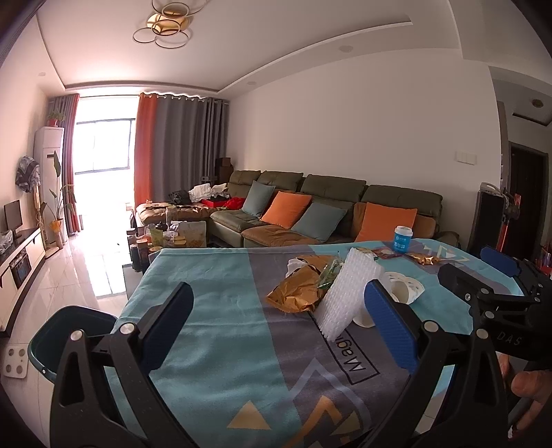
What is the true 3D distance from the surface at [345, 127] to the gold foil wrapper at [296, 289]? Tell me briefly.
About 2.18m apart.
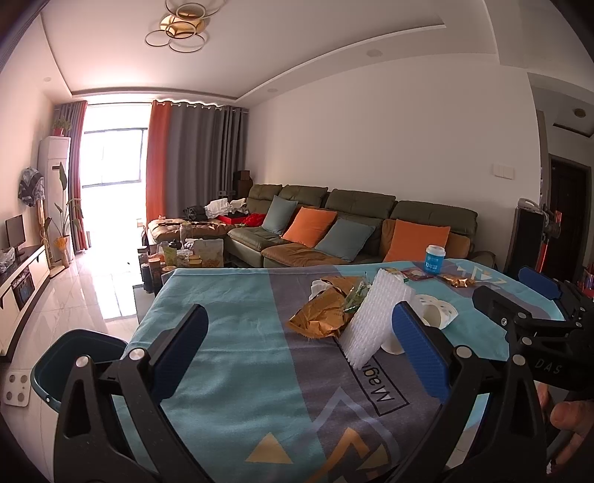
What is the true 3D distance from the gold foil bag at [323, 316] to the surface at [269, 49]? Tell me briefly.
About 2.72m apart.
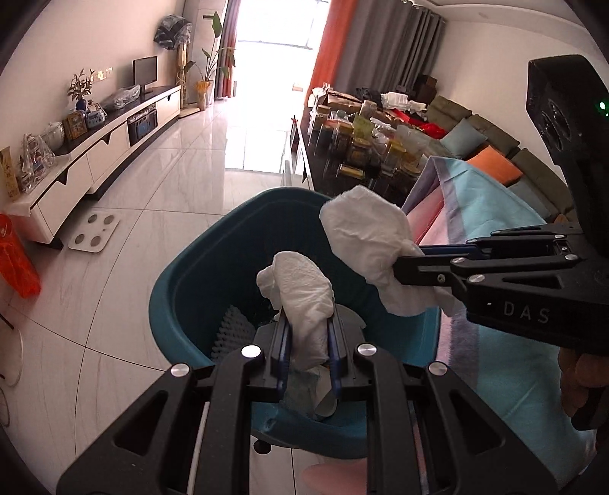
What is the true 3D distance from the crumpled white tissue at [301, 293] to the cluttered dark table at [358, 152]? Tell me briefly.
About 0.91m apart.
